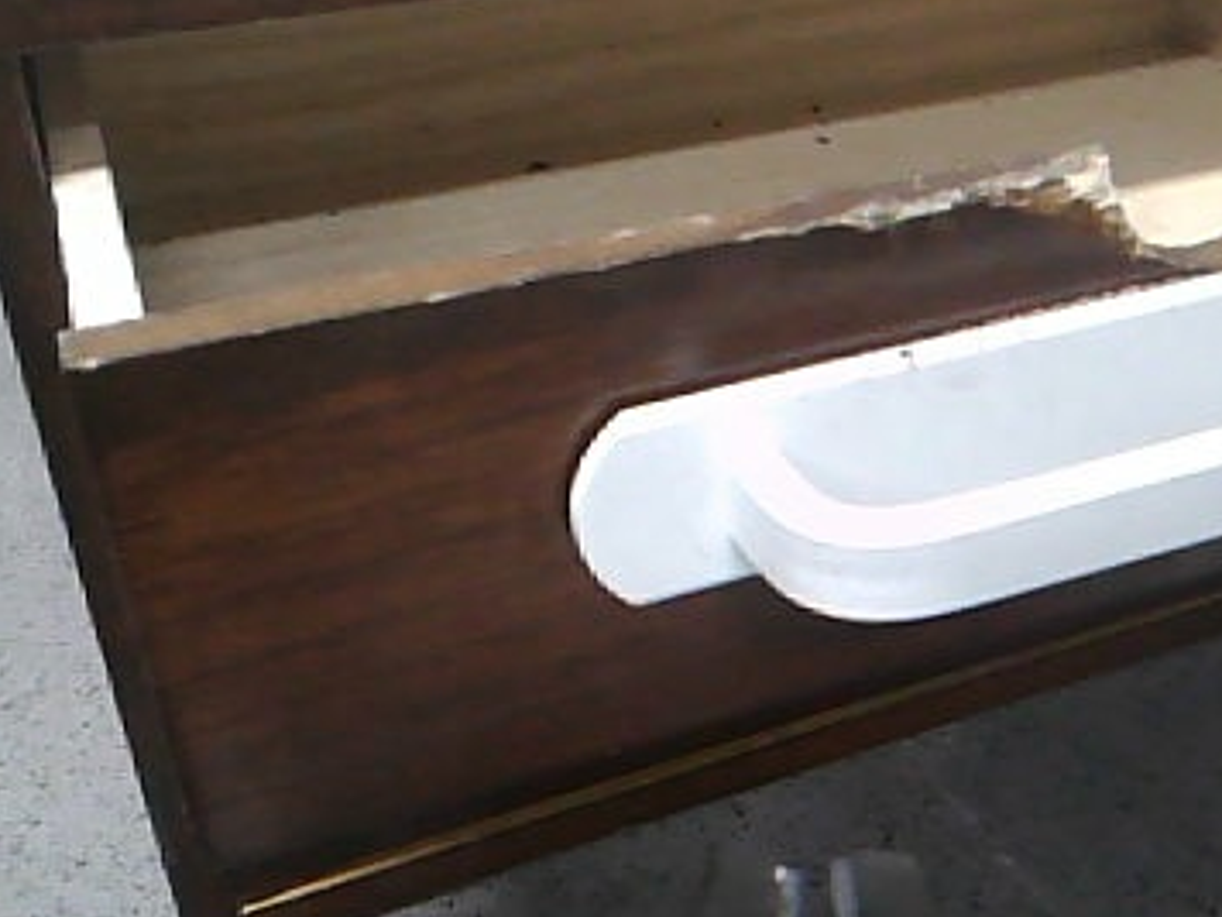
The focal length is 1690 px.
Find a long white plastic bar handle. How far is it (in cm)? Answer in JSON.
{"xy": [1192, 413], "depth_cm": 25.0}
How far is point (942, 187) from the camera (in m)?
0.233
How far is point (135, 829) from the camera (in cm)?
41.9
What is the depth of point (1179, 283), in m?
0.250
